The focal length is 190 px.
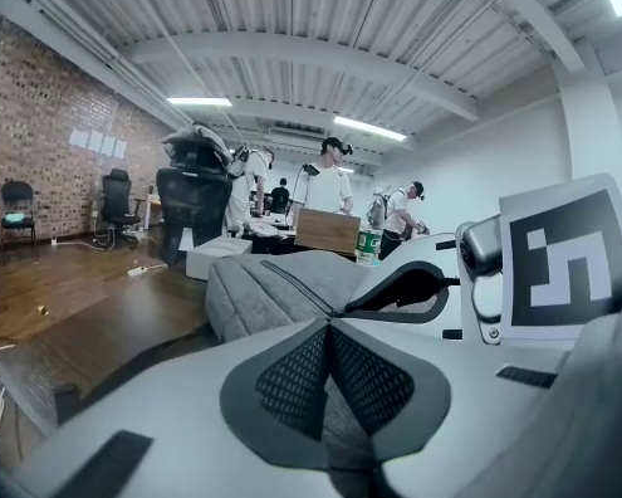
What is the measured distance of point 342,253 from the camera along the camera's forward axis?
1.898ft

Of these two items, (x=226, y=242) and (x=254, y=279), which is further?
(x=226, y=242)

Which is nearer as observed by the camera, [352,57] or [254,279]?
[254,279]

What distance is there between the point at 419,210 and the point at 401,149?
174.2 centimetres

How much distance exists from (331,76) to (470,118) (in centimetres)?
221.2

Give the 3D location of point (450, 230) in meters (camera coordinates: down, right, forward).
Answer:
(-0.232, 2.248, 2.592)

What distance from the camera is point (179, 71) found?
1.959 m

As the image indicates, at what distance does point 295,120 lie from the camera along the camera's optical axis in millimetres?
3186

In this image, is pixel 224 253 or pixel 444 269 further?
pixel 224 253

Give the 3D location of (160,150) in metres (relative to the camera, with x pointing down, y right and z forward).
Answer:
(-1.954, -3.283, 3.149)

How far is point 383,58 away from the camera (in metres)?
1.480

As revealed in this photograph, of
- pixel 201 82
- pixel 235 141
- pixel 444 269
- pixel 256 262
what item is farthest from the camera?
pixel 235 141

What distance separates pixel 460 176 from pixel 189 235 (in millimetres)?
3497

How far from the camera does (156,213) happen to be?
3.484 metres

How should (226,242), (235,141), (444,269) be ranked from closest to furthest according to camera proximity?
(444,269), (226,242), (235,141)

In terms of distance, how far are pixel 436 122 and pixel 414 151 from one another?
2.849 ft

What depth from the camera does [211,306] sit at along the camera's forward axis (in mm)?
256

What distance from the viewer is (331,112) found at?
3171 mm

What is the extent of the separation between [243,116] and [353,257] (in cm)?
463.0

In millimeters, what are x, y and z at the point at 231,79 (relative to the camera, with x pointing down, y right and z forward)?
(-2830, -1453, 2381)

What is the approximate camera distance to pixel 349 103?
2758 mm

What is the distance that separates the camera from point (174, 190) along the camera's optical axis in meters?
1.030

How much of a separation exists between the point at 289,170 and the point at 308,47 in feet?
9.475
